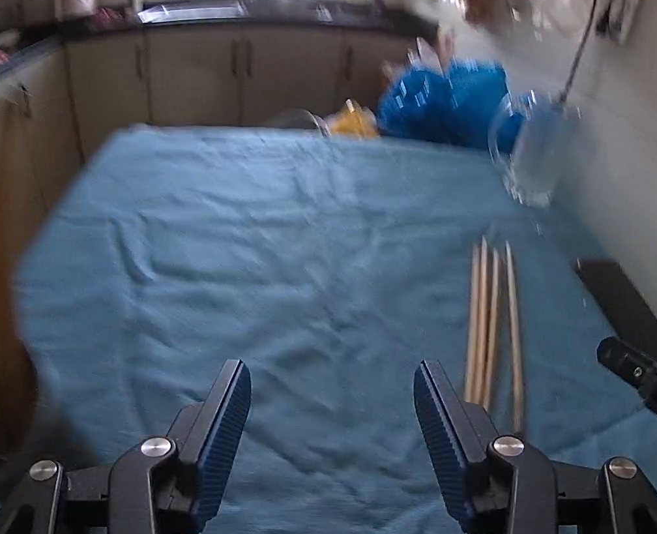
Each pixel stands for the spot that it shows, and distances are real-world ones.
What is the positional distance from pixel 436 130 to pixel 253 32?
2.858 ft

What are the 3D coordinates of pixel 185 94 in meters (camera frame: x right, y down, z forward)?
(-0.549, -0.657, 1.363)

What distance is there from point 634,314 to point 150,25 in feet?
5.208

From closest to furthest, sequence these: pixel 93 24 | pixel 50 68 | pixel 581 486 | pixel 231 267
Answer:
pixel 581 486, pixel 231 267, pixel 50 68, pixel 93 24

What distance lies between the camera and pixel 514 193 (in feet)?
1.776

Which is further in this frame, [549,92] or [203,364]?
[549,92]

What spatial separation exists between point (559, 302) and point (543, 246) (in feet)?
0.332

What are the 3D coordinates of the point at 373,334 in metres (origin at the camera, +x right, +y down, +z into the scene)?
(0.036, 0.054, 0.320)

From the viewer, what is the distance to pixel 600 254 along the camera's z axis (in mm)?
458

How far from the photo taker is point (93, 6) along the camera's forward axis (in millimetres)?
1146

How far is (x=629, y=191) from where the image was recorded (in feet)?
1.722

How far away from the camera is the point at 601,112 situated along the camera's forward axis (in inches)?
22.33

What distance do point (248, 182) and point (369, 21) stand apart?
1.240 metres

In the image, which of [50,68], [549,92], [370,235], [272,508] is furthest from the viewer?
[50,68]

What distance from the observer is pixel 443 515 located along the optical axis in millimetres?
211

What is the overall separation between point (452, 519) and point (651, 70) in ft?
2.257

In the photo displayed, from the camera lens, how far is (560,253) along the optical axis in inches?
17.55

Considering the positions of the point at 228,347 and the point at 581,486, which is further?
the point at 228,347

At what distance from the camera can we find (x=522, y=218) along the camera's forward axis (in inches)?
19.43

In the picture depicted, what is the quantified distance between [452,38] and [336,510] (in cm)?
138.9

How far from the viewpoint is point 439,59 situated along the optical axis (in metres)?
1.239

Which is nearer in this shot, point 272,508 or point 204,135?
point 272,508

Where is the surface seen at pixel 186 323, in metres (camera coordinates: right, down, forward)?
(-0.113, 0.045, 0.302)
